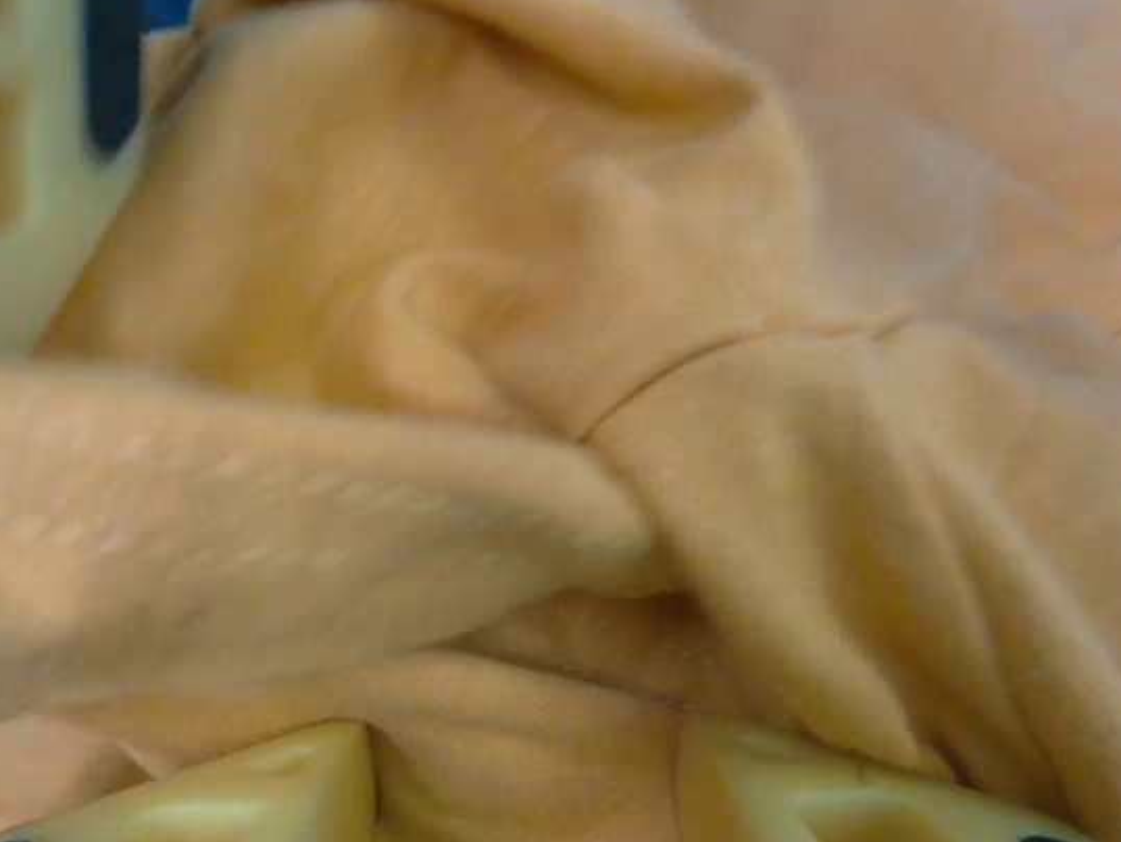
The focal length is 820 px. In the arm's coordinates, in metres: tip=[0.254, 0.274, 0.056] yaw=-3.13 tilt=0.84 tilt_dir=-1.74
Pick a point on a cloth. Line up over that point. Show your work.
Cloth: at (528, 782)
Going straight down, the gripper lands at: (528, 757)
Error right in the image ≈ -0.002 m
Error up in the image ≈ -0.003 m
Image right, in the arm's axes = (cos(yaw), sin(yaw)) = (cos(-3.13), sin(-3.13)) = (-1.000, -0.012)
Image up, in the arm's axes = (-sin(yaw), cos(yaw)) = (0.012, -1.000)
Move = error right × image right + error up × image up = -0.002 × (-1.000, -0.012) + (-0.003) × (0.012, -1.000) = (0.002, 0.003) m
Goal = tip + move = (0.254, 0.274) + (0.002, 0.003) = (0.256, 0.277) m
Distance to move = √(0.002² + 0.003²) = 0.004 m
Lined up to begin with (within 0.02 m)? 0.004 < 0.02, so yes
